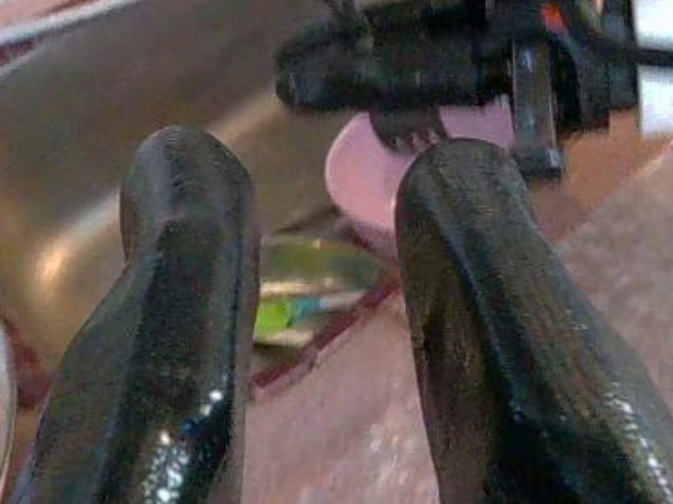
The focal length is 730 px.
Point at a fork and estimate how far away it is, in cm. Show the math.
Pixel: (406, 133)
Opposite edges: (376, 133), (445, 129)
Span in the image = √((445 - 376)² + (133 - 129)²) = 69 px
True span ≈ 2.3 cm
Distance = focal length × true span / span in the image = 730 × 2.3 / 69 = 24.3 cm
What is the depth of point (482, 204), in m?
0.085
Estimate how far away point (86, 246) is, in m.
0.479
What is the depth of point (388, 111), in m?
0.239
